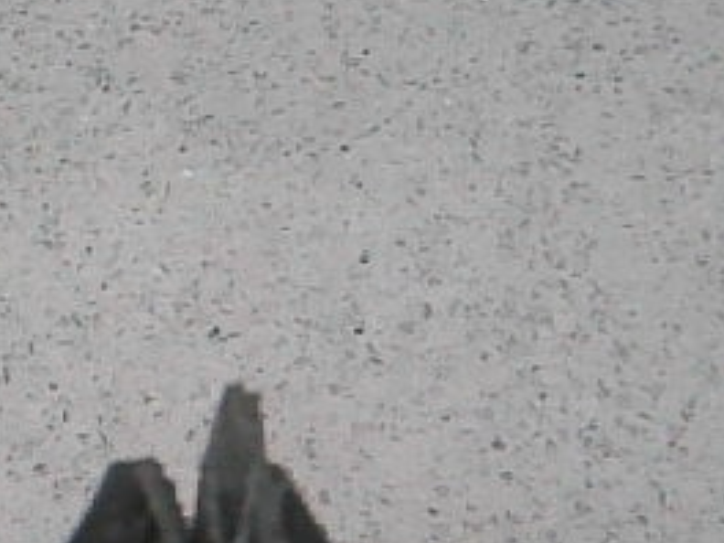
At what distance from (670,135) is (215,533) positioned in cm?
25.0

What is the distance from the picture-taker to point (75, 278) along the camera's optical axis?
0.314 meters

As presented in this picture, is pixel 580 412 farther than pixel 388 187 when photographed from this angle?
No

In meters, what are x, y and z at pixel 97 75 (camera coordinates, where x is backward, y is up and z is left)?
(-0.347, 0.052, 0.069)

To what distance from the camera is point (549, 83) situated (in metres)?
0.354

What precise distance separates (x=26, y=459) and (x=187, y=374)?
41mm

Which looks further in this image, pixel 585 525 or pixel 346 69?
pixel 346 69

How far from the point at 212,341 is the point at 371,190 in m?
0.057

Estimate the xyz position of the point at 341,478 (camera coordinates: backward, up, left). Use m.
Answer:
(-0.292, -0.045, 0.005)

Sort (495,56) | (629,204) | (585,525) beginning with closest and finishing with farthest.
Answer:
(585,525)
(629,204)
(495,56)

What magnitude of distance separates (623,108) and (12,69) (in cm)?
15.8

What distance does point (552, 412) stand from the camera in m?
0.304

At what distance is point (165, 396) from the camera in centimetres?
30.0

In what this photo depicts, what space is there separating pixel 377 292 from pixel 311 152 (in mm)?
43

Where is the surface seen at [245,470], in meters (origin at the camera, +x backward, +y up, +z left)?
(-0.124, -0.018, 0.011)

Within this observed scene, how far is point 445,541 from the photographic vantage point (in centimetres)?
28.6

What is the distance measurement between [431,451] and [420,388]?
15mm

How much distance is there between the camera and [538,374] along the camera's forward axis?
1.014ft

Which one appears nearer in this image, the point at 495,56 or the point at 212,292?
the point at 212,292

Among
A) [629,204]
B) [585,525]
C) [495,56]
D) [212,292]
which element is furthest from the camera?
[495,56]

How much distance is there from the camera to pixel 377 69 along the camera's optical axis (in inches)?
13.91

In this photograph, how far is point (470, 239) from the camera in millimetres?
327

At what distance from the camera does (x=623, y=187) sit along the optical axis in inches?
13.30
